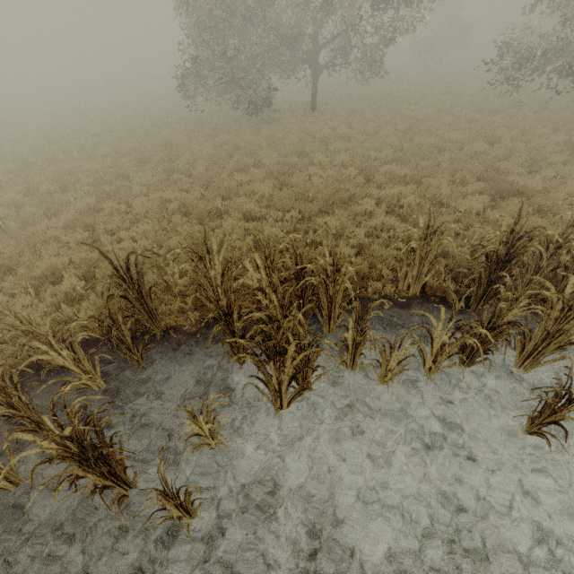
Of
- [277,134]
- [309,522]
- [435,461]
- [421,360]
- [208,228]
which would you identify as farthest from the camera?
[277,134]

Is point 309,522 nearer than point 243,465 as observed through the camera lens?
Yes

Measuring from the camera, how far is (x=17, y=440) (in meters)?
3.50

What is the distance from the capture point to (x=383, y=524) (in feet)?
10.4

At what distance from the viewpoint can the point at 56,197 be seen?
952 cm

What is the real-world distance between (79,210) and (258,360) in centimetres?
914

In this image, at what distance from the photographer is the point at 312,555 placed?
9.80 feet

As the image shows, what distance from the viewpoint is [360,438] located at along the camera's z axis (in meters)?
3.81

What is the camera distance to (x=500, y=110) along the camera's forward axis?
52.1 feet

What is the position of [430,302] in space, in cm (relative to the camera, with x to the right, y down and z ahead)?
(273, 30, 545)

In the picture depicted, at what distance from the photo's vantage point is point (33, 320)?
367 centimetres

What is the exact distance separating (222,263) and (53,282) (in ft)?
13.2

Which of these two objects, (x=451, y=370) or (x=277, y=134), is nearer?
(x=451, y=370)

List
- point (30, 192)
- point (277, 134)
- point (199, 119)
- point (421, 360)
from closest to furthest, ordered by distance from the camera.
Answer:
point (421, 360) < point (30, 192) < point (277, 134) < point (199, 119)

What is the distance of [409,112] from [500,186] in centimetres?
1119

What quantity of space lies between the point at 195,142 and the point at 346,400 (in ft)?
53.5

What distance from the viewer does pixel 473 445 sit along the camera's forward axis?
3680mm

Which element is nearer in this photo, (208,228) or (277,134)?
(208,228)

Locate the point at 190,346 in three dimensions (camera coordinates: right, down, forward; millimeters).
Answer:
(-1705, 1054, 5074)
